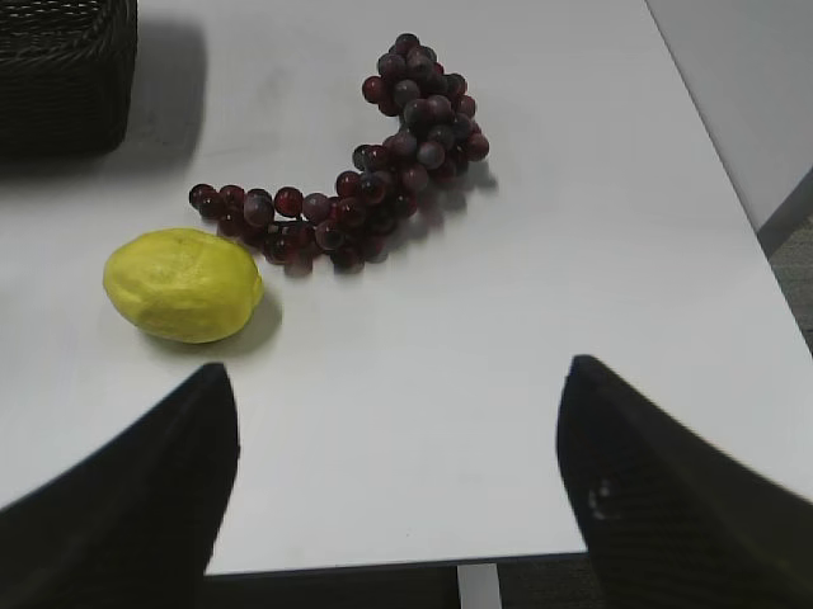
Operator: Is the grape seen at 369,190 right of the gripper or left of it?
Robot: left
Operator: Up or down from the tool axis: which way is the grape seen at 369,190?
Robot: down
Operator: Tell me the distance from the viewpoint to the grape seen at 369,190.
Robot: 36.7 cm
